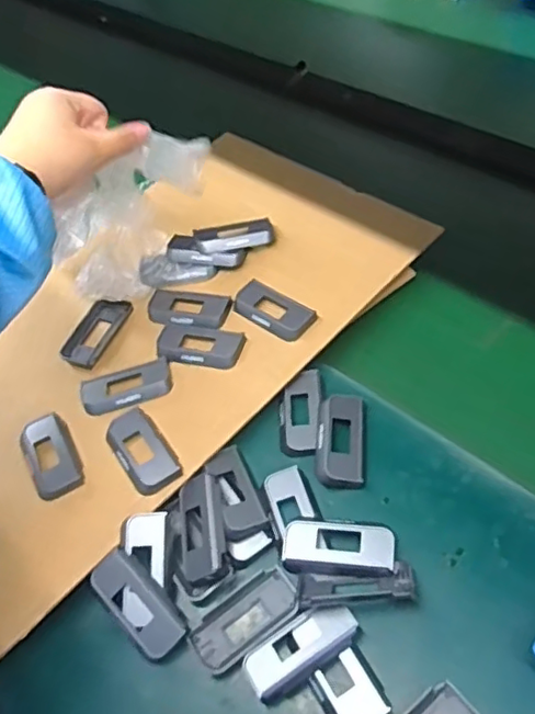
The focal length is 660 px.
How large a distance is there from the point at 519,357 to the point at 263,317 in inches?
8.81

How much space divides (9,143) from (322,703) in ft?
1.440

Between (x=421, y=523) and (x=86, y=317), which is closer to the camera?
(x=421, y=523)

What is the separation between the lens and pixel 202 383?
543mm

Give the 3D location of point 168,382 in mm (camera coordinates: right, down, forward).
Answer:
(-82, 21, 547)

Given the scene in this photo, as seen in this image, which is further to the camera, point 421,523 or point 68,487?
point 68,487

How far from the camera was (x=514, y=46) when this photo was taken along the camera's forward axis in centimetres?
87.7

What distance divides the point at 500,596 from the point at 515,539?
1.61 inches

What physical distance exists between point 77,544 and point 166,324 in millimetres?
206

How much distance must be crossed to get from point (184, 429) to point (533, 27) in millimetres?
733

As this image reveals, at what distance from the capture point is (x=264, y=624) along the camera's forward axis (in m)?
0.433

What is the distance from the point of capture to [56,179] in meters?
0.504

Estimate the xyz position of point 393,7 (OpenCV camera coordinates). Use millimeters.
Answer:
(191, -530, 999)

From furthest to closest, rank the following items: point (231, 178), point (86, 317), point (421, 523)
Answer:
point (231, 178) > point (86, 317) > point (421, 523)

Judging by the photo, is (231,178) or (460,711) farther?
(231,178)

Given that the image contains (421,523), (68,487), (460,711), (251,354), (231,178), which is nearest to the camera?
(460,711)

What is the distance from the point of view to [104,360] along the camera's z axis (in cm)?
57.5

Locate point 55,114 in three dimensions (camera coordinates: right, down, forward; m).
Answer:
(-0.158, -0.181, 0.498)

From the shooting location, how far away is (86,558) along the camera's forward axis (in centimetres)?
46.0

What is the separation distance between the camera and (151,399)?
0.538 m

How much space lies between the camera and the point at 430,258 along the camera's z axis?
0.817m

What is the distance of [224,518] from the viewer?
0.465 metres

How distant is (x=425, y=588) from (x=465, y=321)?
0.249m
